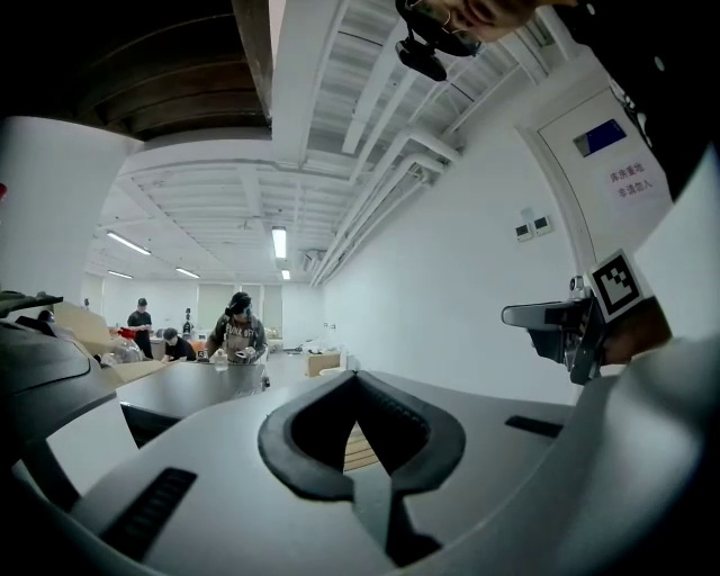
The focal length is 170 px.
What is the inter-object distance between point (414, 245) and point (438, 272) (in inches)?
16.48

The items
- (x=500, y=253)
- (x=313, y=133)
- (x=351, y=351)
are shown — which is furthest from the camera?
(x=351, y=351)

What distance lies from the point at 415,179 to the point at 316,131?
3.163 ft

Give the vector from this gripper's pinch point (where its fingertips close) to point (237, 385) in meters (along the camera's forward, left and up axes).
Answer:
(0.423, 0.459, -0.323)

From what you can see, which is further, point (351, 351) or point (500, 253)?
point (351, 351)

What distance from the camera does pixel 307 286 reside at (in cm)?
519.4

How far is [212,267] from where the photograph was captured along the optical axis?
3.847m

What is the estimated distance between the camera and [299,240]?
10.731 feet

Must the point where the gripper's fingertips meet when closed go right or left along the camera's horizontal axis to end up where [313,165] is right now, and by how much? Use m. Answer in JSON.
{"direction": "left", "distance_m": 0.392}

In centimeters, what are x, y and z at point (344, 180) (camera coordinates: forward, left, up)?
(135.3, 8.6, 94.8)

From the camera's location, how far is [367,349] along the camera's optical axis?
256.6 cm

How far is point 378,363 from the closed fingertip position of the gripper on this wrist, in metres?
2.361

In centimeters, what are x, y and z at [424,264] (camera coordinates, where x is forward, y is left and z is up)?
(146.6, -63.1, 21.1)

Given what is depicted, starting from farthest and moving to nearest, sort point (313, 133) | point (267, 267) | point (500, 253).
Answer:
point (267, 267) → point (313, 133) → point (500, 253)

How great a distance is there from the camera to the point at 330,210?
234.4 centimetres

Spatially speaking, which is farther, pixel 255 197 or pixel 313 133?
pixel 255 197

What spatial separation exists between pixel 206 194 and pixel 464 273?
291.1 centimetres

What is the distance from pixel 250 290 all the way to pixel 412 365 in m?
5.021

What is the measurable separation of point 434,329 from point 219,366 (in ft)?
4.868

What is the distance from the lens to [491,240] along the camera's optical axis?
34.31 inches

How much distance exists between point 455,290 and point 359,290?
1.881m

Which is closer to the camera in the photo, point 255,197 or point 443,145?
point 443,145

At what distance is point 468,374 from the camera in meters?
0.980

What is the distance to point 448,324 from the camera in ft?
3.936

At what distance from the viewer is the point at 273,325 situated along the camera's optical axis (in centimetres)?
500.3

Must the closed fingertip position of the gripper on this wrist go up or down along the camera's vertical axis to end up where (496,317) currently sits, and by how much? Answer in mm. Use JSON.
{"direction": "down", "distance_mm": 122}

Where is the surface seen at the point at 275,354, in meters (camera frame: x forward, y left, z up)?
(4.919, 2.513, -2.112)
